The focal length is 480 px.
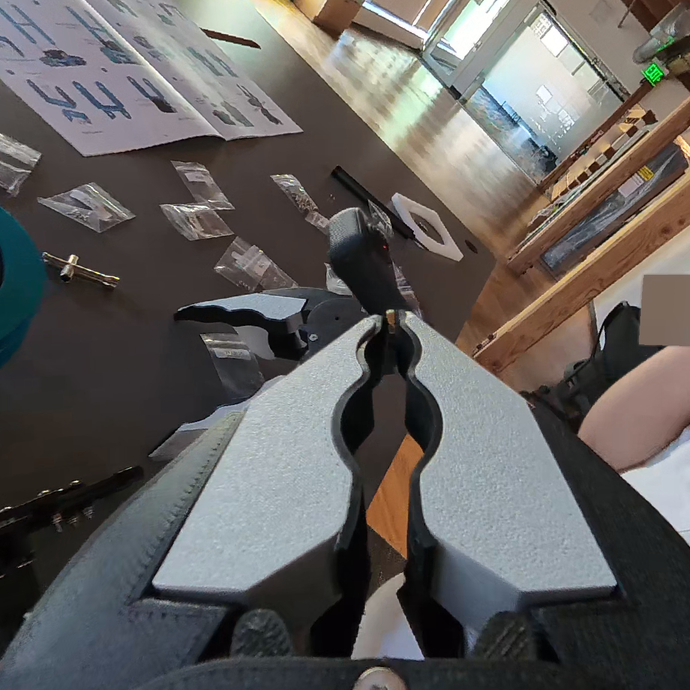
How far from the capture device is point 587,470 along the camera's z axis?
0.077m

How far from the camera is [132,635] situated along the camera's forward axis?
6.2 centimetres

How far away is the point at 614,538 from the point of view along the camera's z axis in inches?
2.58

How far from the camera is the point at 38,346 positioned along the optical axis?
1.015ft

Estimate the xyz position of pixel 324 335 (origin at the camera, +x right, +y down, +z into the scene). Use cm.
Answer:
(-1.1, -0.6, 33.1)

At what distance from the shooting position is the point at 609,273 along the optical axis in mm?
2594

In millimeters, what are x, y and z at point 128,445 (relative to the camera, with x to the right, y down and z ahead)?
(-125, 61, 301)

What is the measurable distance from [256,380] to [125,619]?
1.087ft

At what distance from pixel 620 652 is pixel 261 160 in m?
0.656

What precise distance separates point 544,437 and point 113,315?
0.334 m

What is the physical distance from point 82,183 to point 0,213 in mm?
179

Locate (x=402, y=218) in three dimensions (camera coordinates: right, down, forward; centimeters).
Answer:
(10.4, -20.8, 80.7)

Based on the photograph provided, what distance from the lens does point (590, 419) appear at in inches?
17.44

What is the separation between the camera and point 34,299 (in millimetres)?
240

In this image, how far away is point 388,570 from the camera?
1.258ft

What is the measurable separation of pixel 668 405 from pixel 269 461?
0.413 meters

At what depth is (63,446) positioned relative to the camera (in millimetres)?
281
